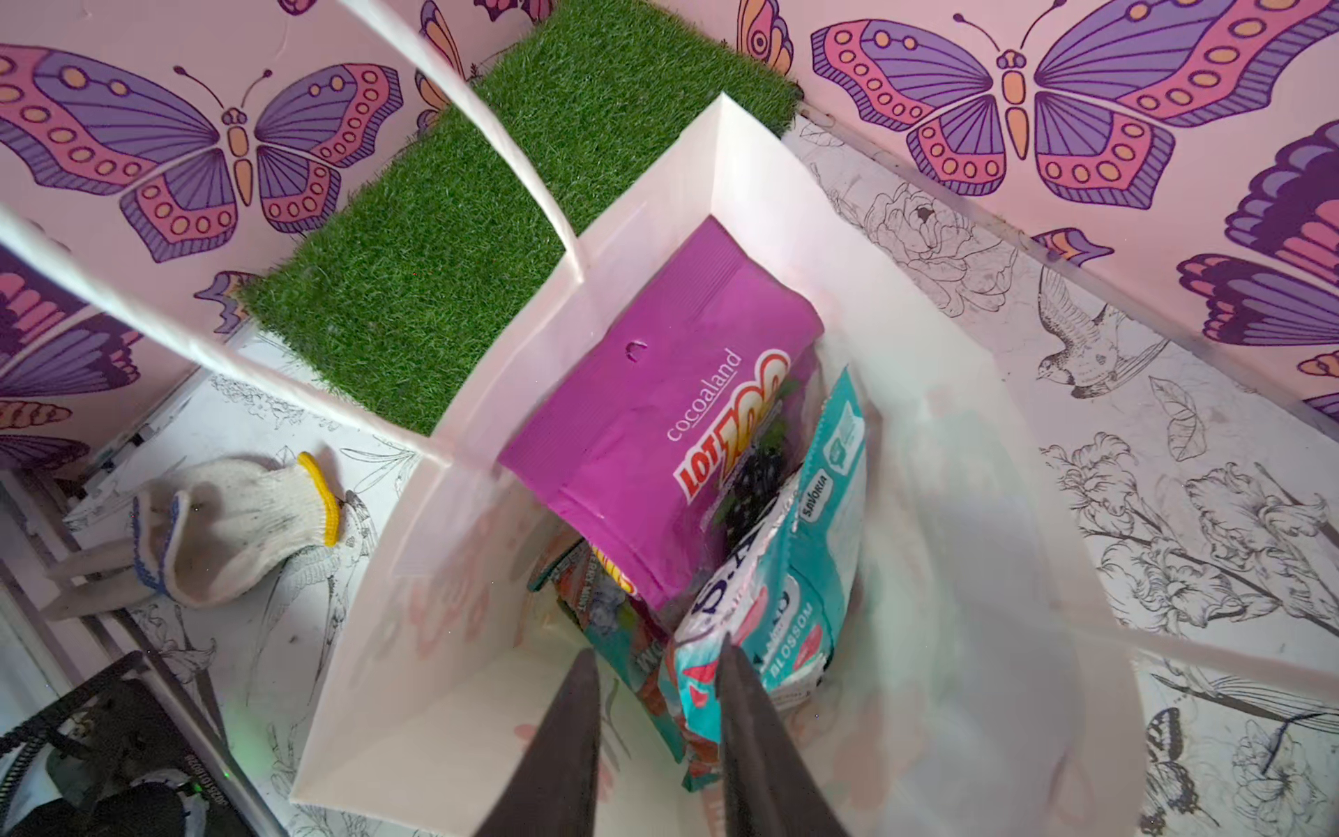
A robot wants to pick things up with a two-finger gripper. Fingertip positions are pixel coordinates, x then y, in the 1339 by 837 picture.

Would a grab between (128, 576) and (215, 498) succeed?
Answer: Yes

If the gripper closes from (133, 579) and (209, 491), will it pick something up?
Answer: Yes

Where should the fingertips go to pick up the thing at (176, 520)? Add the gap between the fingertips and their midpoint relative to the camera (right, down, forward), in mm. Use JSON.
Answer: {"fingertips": [[154, 599], [199, 484]], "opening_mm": 83, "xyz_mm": [-378, 96, 371]}

